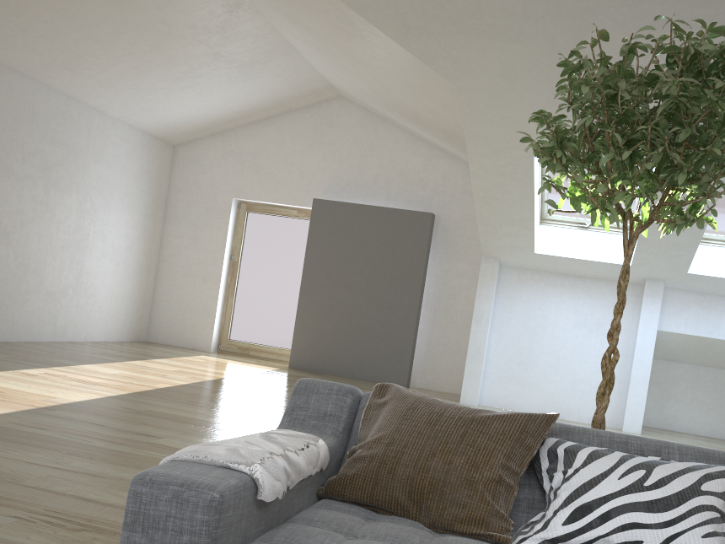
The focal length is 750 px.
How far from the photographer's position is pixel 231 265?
1081cm

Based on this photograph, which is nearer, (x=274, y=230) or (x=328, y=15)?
(x=328, y=15)

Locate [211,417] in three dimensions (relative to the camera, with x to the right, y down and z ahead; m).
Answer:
(-1.06, 1.03, 5.34)

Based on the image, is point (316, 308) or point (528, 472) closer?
point (528, 472)

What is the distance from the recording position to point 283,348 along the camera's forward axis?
10476 mm

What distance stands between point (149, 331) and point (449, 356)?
430cm

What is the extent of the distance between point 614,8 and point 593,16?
149 millimetres

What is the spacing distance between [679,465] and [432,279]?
7952mm

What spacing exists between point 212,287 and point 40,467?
7231mm

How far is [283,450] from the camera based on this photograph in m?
1.77

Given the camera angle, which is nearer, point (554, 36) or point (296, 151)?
point (554, 36)

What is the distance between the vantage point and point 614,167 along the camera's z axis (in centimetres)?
267

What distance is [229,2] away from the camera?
7.58 metres

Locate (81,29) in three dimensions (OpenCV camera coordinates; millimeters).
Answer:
(-2627, -2268, 7579)

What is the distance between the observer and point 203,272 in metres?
10.7

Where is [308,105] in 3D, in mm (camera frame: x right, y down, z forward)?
(-704, -2227, 10453)

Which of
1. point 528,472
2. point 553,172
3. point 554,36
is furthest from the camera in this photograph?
point 554,36

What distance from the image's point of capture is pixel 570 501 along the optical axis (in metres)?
1.75

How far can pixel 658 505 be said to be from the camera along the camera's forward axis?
66.4 inches

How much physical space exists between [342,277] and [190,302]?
7.76ft

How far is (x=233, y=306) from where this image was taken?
423 inches

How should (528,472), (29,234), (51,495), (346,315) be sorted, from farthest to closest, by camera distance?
(346,315), (29,234), (51,495), (528,472)

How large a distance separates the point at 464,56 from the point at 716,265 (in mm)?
3834
